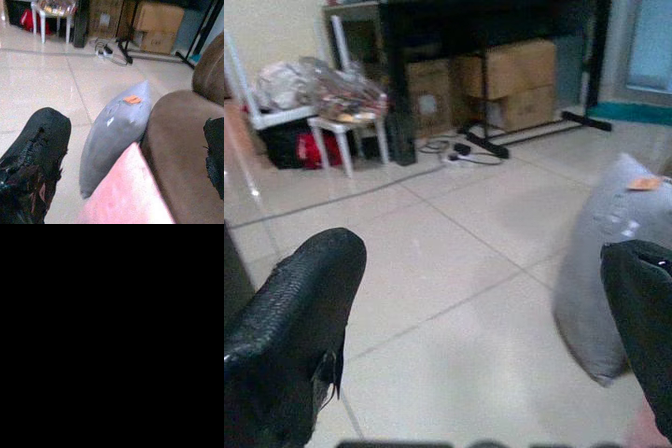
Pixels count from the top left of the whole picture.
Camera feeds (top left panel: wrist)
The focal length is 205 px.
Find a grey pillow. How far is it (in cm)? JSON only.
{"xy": [112, 129], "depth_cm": 57.0}
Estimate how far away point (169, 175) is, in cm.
43.2
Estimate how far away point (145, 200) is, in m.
0.404
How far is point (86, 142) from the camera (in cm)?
69.7
